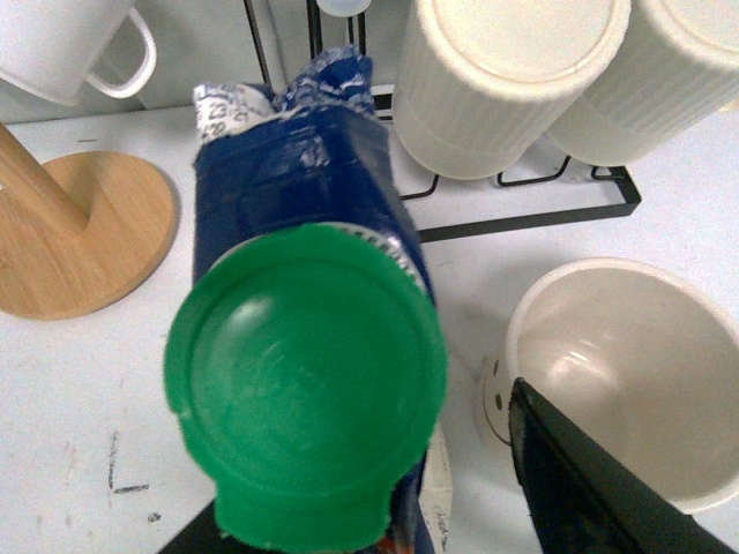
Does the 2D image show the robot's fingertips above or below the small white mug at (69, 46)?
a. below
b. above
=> a. below
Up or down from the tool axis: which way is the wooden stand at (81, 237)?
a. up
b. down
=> b. down
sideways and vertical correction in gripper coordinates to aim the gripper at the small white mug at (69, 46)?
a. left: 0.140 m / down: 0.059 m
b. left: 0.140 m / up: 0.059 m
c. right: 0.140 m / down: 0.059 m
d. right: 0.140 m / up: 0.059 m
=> b. left: 0.140 m / up: 0.059 m
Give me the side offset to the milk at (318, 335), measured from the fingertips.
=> left: 0.015 m
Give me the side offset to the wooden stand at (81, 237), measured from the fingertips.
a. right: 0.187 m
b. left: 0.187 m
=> b. left: 0.187 m
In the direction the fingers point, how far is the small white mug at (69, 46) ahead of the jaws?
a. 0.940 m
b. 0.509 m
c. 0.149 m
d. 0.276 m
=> c. 0.149 m
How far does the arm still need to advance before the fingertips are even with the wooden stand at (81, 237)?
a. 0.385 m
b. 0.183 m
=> b. 0.183 m
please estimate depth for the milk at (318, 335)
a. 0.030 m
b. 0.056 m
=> b. 0.056 m
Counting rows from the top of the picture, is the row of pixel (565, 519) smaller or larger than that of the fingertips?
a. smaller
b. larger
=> b. larger
